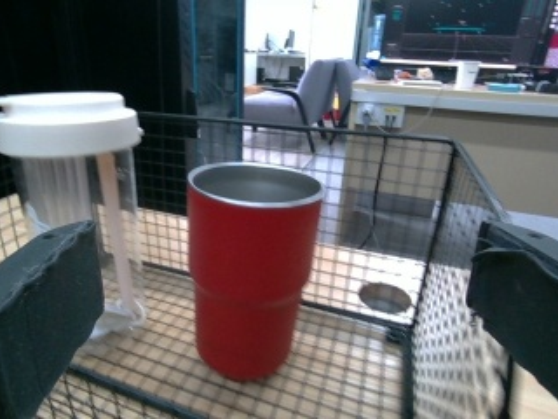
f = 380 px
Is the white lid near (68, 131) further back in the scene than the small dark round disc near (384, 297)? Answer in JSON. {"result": false}
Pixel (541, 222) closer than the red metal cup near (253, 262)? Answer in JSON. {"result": false}
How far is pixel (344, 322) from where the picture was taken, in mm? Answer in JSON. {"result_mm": 333}
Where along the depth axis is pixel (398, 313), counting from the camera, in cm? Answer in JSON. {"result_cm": 34.9}
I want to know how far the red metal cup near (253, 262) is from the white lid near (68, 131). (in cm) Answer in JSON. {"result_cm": 12.6}
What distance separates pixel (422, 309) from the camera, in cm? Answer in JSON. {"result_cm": 27.7}
